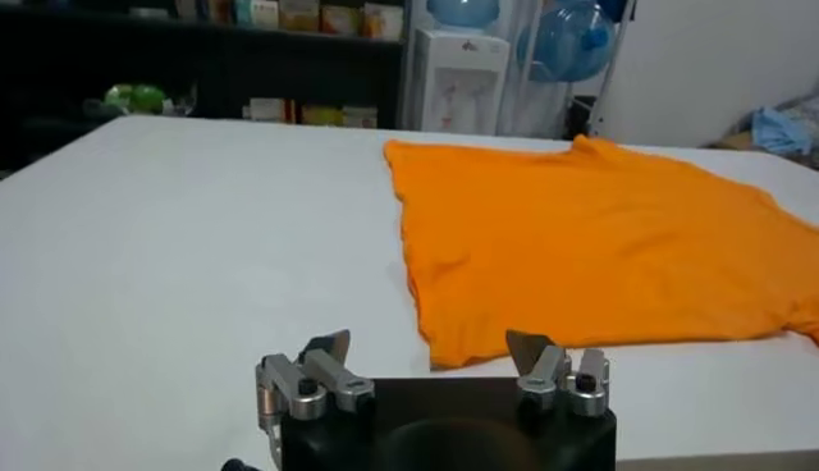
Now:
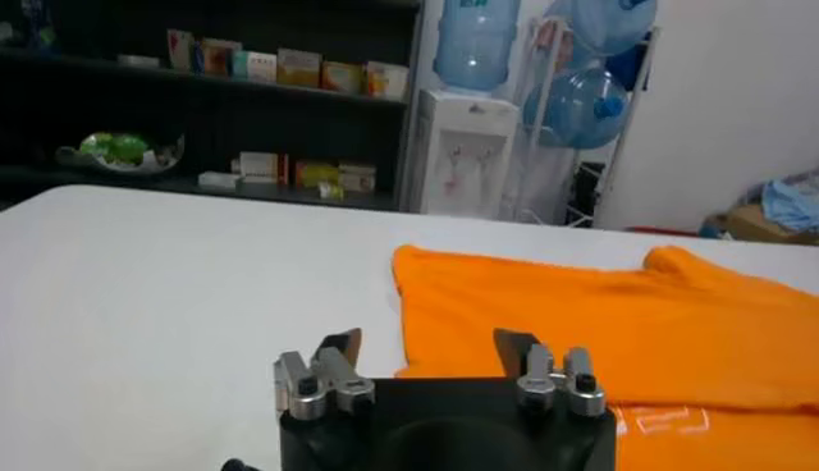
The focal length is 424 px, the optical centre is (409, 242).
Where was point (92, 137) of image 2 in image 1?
[114, 88]
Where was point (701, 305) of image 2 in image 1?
[625, 186]
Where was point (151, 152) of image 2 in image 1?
[169, 101]
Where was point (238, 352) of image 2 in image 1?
[279, 208]
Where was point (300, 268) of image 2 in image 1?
[315, 165]
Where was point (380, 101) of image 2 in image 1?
[378, 42]
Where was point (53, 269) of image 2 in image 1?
[141, 167]
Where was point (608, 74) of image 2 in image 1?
[597, 7]
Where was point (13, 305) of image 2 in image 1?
[125, 185]
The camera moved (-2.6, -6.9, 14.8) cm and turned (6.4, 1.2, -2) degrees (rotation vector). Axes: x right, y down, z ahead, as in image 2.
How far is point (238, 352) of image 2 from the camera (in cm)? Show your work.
Same point in image 1: (279, 208)
Lens distortion: small
With the camera's turn undone = (279, 208) rotated by (-6.4, -1.2, 2) degrees = (270, 251)
Parallax in y = 251 - 352 = -101 px
Pixels from centre = 251 - 242 = 9 px
Depth = (focal length · move down - pixels from centre · move ahead) / parallax = (424 · (-6.9) - 9 · 14.8) / (-101) = (-2925.6 - 133.2) / (-101) = -3058.8 / (-101) = 30.3 cm
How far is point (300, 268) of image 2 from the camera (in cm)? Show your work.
Same point in image 1: (315, 165)
Lens distortion: small
With the camera's turn undone = (315, 165) rotated by (-6.4, -1.2, 2) degrees = (309, 210)
Parallax in y = 210 - 268 = -58 px
Pixels from centre = 210 - 242 = -32 px
Depth = (focal length · move down - pixels from centre · move ahead) / parallax = (424 · (-6.9) - (-32) · 14.8) / (-58) = (-2925.6 - (-473.6)) / (-58) = -2452 / (-58) = 42.3 cm
